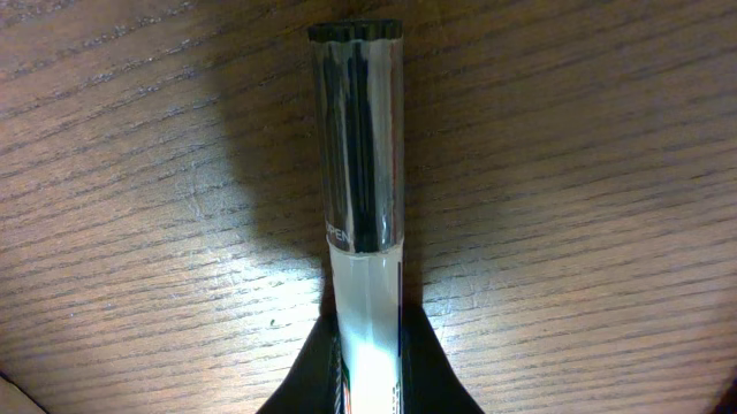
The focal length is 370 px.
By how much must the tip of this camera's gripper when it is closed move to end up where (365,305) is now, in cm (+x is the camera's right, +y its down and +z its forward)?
(0.0, -1.5, -2.1)

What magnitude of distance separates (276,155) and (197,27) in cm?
2.6

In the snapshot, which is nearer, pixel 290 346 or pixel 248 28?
pixel 248 28

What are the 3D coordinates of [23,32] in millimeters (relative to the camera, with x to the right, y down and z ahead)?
(-60, -30, 65)

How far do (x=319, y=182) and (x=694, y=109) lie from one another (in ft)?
0.240

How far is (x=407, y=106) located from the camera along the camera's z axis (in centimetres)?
7.0

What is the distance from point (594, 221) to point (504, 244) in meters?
0.020

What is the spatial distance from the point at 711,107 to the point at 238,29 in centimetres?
8.8

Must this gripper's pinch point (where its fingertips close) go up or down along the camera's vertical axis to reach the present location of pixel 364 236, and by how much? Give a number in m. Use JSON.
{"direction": "up", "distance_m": 0.029}

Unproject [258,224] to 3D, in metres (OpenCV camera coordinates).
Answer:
(-0.024, 0.004, 0.084)

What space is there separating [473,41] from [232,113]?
4.6 cm

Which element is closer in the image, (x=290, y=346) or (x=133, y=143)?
(x=133, y=143)

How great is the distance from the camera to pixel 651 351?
10.1 centimetres

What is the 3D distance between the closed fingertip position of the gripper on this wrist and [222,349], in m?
0.041

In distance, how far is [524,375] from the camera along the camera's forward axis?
107mm

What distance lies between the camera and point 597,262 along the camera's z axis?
0.286 feet

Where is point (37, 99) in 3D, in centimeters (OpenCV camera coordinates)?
(-6.3, -2.0, 7.1)

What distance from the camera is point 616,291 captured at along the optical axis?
9.1 centimetres

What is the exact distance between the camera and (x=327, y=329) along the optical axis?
0.082 meters

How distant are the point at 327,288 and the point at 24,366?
0.096 meters

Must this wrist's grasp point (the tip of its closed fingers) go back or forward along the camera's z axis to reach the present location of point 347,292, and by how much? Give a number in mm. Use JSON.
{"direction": "back", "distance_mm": 21}

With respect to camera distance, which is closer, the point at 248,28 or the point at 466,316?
the point at 248,28

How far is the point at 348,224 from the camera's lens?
6.7 centimetres

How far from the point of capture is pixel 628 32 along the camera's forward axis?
6.4 centimetres

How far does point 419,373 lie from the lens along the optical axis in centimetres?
6.4
